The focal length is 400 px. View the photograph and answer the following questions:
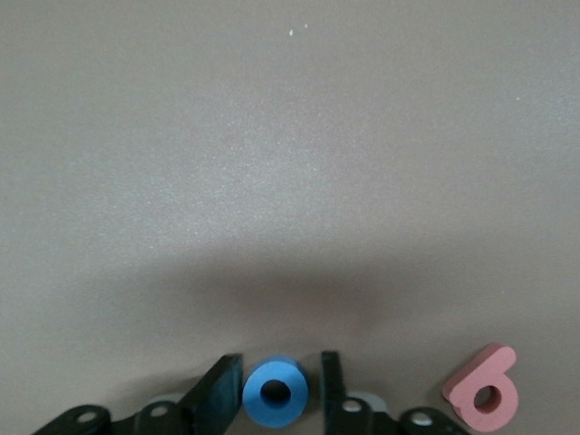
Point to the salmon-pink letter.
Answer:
[483, 388]

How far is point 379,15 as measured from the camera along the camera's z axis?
164mm

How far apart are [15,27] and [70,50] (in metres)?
0.022

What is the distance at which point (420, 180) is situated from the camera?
161 mm

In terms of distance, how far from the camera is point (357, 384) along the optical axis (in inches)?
6.15

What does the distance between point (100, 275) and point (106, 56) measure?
0.280 feet

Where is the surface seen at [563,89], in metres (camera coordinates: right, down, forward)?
(0.117, -0.055, 0.167)

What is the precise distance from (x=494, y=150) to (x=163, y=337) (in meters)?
0.154

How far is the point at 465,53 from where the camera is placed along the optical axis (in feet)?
0.541

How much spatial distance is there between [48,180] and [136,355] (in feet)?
0.248

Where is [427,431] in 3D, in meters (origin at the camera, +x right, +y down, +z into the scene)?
(0.036, 0.056, 0.101)

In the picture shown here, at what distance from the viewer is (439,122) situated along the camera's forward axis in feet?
0.535

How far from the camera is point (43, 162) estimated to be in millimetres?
154

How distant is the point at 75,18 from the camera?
0.517 ft

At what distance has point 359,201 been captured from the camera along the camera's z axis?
0.160 metres
